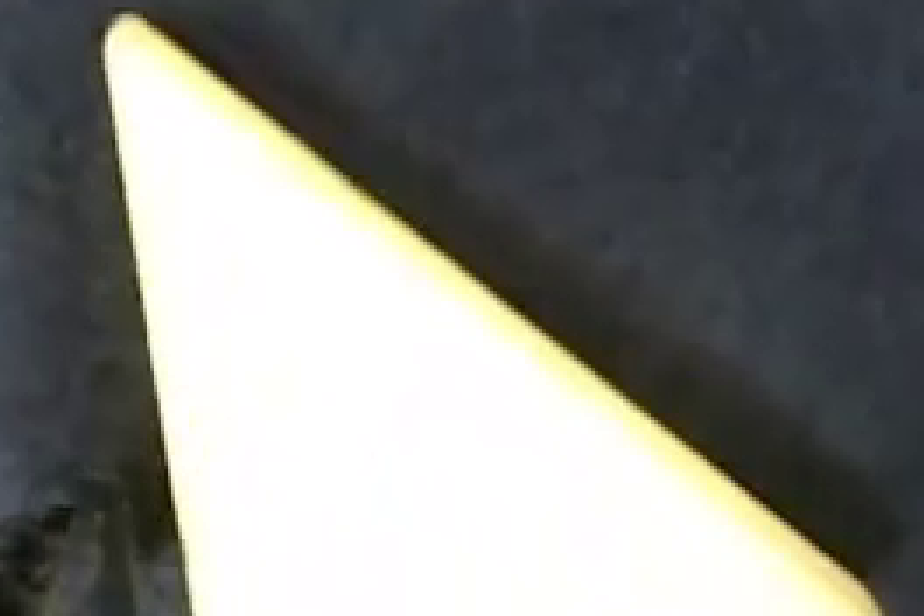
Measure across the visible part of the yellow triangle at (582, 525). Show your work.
Real size ~ 5.0 cm
Edge pixels: (188, 588), (865, 480)
Apparent size = sqrt((865 - 188)**2 + (588 - 480)**2) = 686 px
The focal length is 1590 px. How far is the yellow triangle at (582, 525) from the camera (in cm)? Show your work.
Depth = focal length * real size / apparent size = 1590 * 5.0 / 686 = 11.6 cm
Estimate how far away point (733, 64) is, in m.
0.104
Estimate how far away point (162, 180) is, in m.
0.108
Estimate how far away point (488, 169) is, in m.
0.108
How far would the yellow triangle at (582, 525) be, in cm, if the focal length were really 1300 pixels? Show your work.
Depth = focal length * real size / apparent size = 1300 * 5.0 / 686 = 9.5 cm
